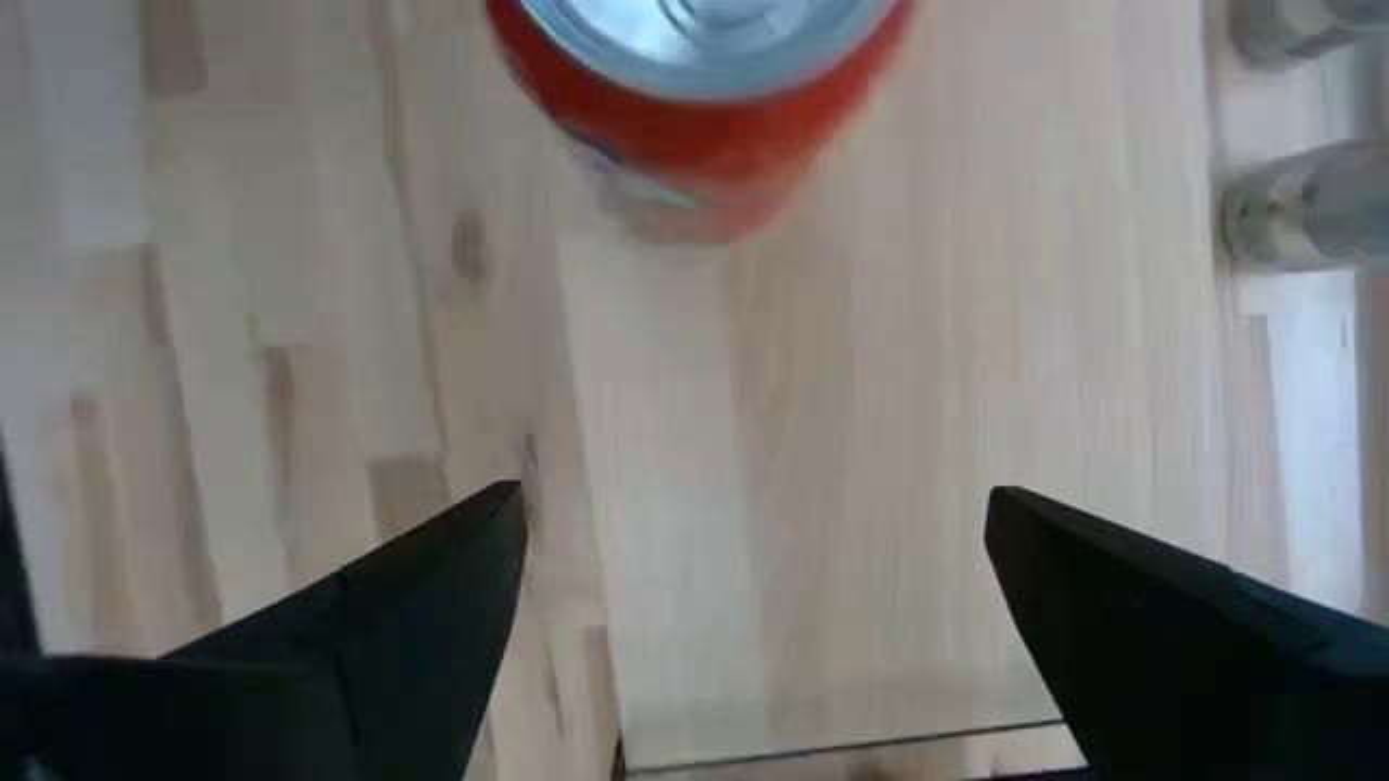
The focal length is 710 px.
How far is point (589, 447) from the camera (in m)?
0.21
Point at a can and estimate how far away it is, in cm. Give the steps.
Location: (1305, 209)
Endpoints: (1303, 155), (1310, 269)
Apparent size = √((1310 - 1303)² + (269 - 155)²) = 114 px
Actual size ≈ 5.2 cm
Depth = focal length × actual size / apparent size = 710 × 5.2 / 114 = 32.4 cm
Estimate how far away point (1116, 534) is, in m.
0.09
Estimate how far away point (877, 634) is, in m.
0.22
